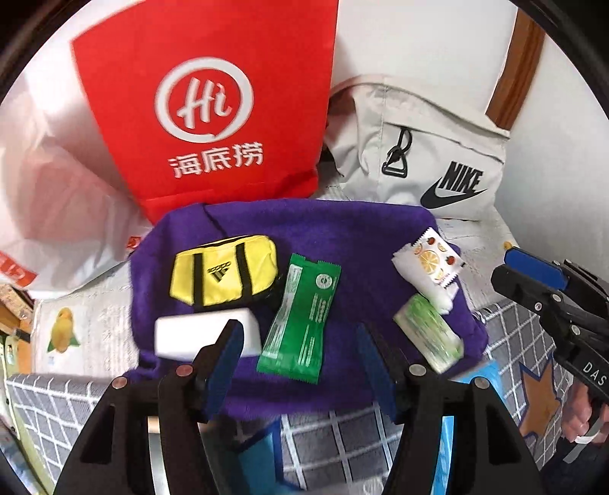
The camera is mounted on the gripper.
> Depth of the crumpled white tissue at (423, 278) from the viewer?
The crumpled white tissue at (423, 278) sits about 22.3 centimeters away.
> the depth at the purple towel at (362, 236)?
Approximately 27.5 centimeters.
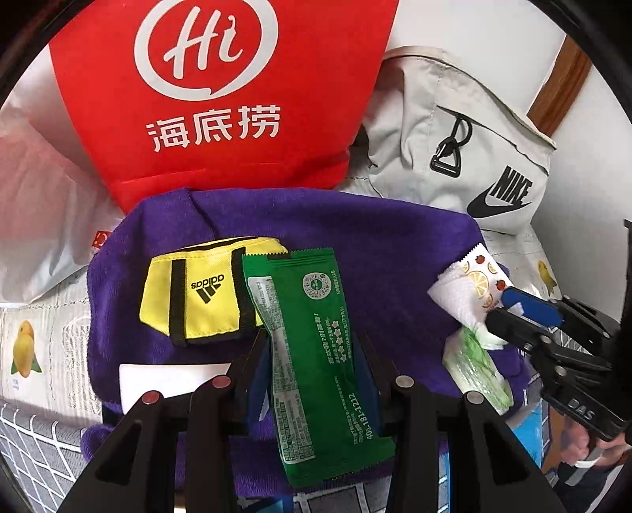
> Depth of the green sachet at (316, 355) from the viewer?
The green sachet at (316, 355) sits about 11.2 centimeters away.
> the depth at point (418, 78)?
Approximately 14.7 centimeters.
